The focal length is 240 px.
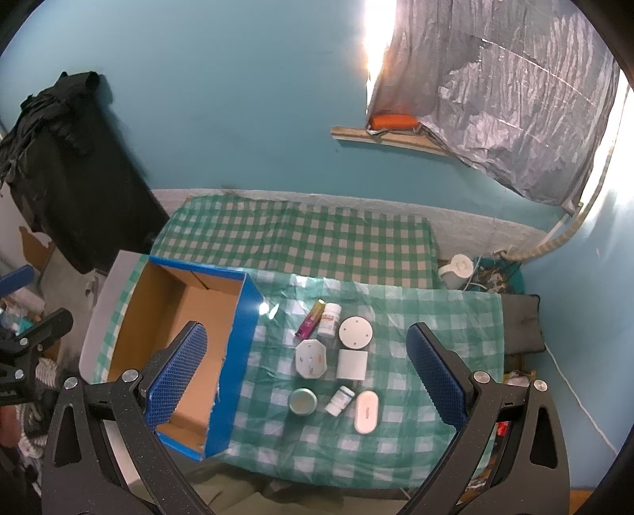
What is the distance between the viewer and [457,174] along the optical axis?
0.709m

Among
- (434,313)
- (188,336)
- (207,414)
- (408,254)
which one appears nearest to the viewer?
(188,336)

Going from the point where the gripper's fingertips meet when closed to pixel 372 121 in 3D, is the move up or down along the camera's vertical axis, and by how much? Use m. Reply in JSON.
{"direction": "up", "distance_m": 0.439}

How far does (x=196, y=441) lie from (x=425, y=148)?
3.001 feet

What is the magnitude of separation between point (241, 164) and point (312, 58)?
51.3 cm

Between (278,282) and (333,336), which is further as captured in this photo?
(278,282)

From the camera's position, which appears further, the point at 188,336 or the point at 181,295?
the point at 181,295

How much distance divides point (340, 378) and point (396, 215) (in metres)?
0.747

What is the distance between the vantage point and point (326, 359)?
0.376m

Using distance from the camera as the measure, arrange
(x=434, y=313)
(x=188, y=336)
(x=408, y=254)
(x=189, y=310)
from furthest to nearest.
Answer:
1. (x=408, y=254)
2. (x=189, y=310)
3. (x=434, y=313)
4. (x=188, y=336)

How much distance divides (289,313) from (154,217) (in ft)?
3.888

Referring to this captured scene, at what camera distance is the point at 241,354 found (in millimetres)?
361

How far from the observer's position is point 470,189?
0.741m

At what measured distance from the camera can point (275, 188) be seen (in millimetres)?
990

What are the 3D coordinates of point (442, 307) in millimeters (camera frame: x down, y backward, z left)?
(99, -414, -263)

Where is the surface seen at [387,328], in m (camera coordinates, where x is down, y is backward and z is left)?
(0.130, -0.411, -0.145)

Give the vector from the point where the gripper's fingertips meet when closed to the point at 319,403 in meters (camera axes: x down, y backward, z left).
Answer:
(0.208, -0.224, -0.020)

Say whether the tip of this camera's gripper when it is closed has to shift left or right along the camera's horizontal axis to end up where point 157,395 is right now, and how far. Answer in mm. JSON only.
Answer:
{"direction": "left", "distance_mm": 54}

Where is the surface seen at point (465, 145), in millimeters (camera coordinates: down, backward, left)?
(-340, -578, -488)

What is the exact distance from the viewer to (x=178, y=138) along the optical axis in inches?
31.85

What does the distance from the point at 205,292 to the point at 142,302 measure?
5.45 inches

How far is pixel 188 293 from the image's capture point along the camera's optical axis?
477 millimetres

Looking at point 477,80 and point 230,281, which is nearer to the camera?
point 230,281

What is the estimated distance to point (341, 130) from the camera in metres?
0.674

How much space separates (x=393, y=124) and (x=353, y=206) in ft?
1.298

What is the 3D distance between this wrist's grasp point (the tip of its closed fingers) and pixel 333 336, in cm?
28.8

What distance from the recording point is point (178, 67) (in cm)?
52.9
